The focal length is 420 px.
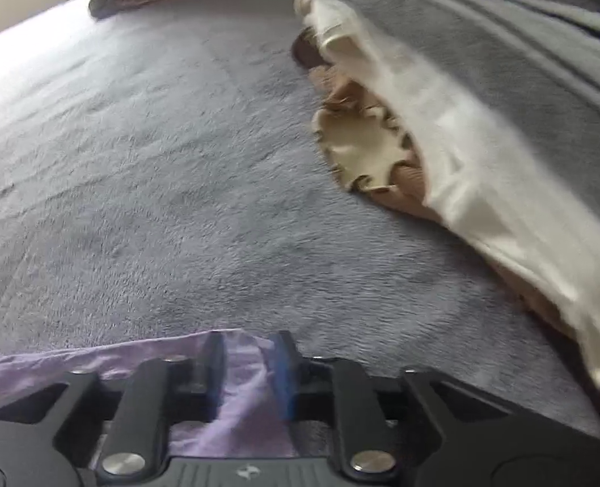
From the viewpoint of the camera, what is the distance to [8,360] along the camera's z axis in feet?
0.63

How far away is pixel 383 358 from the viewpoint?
0.571ft

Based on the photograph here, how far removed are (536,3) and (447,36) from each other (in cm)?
4.9

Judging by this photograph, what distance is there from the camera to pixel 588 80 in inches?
4.36

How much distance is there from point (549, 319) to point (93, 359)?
21.3cm

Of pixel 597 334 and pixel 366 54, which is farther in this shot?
pixel 366 54

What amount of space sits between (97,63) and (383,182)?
20.26 inches

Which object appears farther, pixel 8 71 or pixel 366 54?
pixel 8 71

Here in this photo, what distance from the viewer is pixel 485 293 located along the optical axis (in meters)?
0.19

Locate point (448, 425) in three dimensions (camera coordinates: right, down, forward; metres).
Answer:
(0.026, 0.031, 0.065)

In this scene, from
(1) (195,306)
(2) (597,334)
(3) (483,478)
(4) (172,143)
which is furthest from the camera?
(4) (172,143)

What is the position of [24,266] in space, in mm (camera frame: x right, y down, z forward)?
(-194, 17, 253)

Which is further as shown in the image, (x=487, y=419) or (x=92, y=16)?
(x=92, y=16)

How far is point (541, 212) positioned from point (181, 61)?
45.1 centimetres

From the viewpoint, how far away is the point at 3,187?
33.7cm

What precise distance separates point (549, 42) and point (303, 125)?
208mm

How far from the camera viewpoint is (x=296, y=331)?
190mm

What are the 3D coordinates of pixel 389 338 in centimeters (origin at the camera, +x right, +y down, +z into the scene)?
(4.0, 4.1, 18.0)

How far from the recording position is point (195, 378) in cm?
8.9

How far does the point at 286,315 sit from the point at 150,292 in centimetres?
7.8

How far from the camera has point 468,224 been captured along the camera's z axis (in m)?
0.16

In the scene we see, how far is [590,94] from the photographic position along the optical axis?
111 mm

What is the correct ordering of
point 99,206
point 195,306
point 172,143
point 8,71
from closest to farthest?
point 195,306 → point 99,206 → point 172,143 → point 8,71
